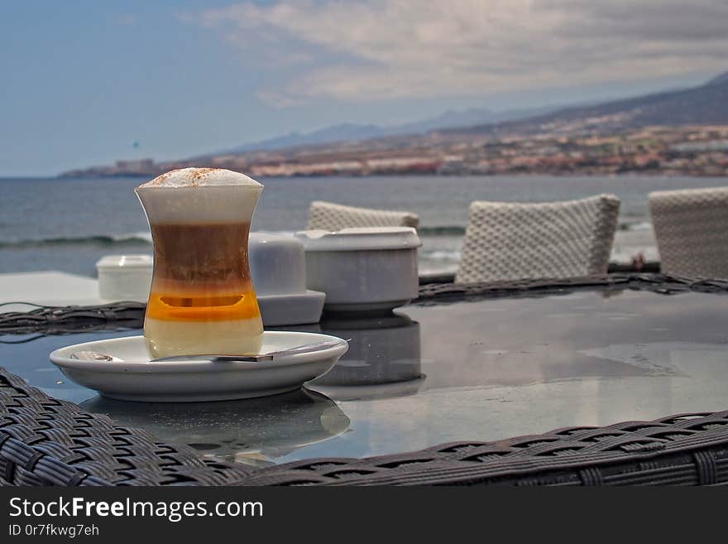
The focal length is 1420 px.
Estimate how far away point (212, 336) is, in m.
0.733
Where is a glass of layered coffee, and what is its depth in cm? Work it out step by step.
Location: (201, 262)
Opposite edges: (198, 168), (203, 352)
Apparent size = √((203 - 198)² + (352 - 168)²) = 184 px
Real size ≈ 9.5 cm
Depth = focal length × real size / apparent size = 1420 × 9.5 / 184 = 73.3 cm
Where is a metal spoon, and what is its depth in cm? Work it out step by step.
Location: (217, 358)
Opposite edges: (71, 356), (349, 339)
Apparent size = √((349 - 71)² + (356 - 339)²) = 279 px
Real size ≈ 14.6 cm
Depth = focal length × real size / apparent size = 1420 × 14.6 / 279 = 74.3 cm
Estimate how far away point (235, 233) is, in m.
0.750
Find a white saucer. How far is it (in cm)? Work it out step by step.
Location: (197, 371)
Opposite edges: (65, 373), (343, 353)
Apparent size = √((343 - 65)² + (373 - 353)²) = 279 px
Real size ≈ 14.0 cm
Depth = focal length × real size / apparent size = 1420 × 14.0 / 279 = 71.3 cm
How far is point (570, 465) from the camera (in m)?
0.594
